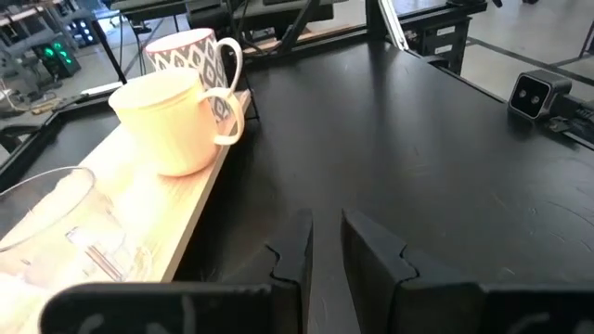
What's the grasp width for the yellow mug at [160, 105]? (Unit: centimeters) 9.6 cm
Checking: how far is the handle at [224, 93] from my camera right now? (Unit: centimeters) 27.6 cm
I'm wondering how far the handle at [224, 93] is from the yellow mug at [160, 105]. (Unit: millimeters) 56 mm
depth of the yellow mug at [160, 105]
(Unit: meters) 0.259 m
